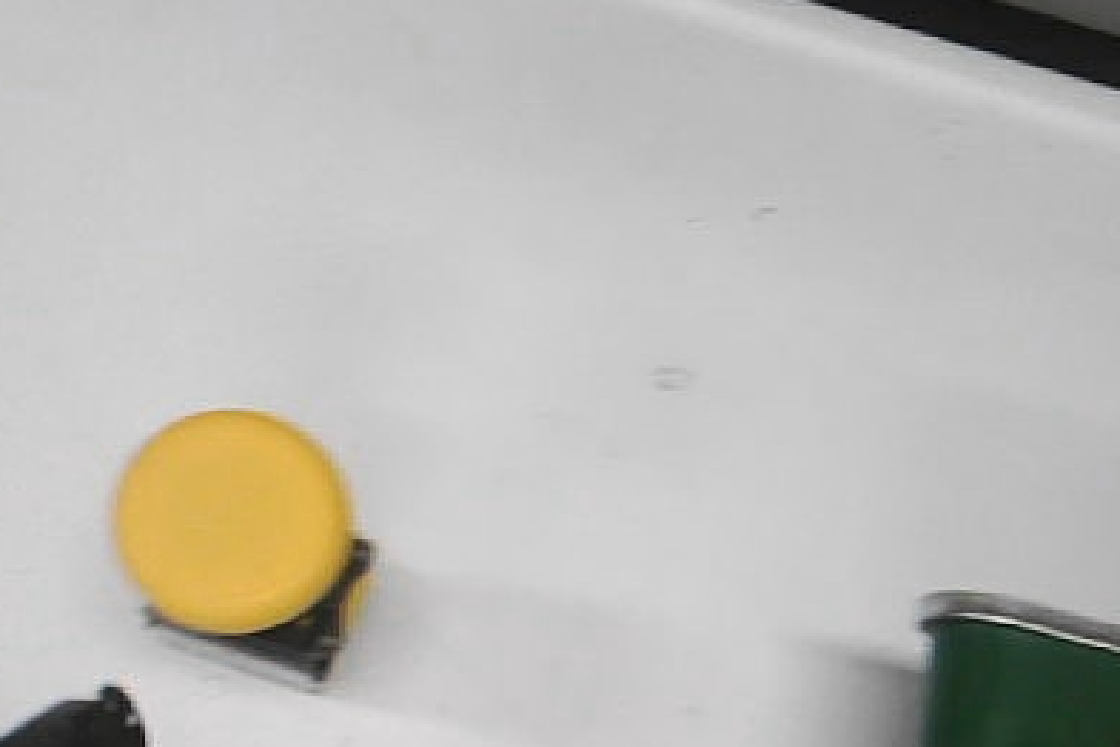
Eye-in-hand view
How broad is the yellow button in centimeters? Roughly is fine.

4 centimeters.

